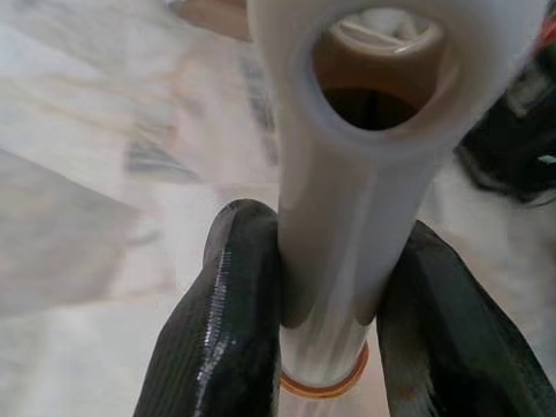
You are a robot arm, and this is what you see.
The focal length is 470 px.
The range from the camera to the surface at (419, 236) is 8 cm.
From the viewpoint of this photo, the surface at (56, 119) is 94 cm away.
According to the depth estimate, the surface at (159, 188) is 95 cm from the camera.
